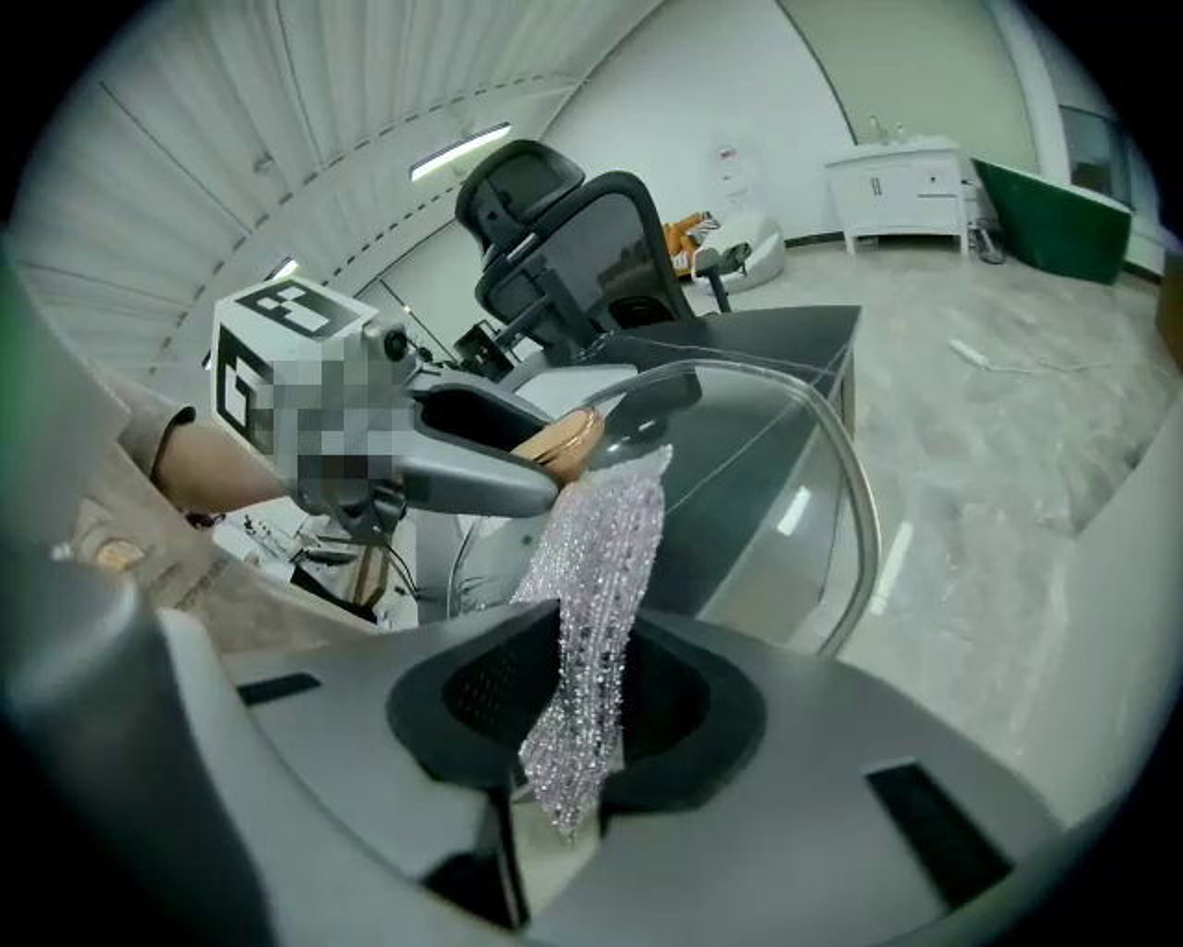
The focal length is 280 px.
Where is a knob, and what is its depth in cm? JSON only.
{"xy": [561, 441], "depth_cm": 13.8}
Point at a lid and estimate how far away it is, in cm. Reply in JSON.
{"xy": [777, 461], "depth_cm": 13.8}
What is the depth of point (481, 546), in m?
0.254
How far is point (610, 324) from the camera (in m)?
0.715
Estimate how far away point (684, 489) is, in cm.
16.4
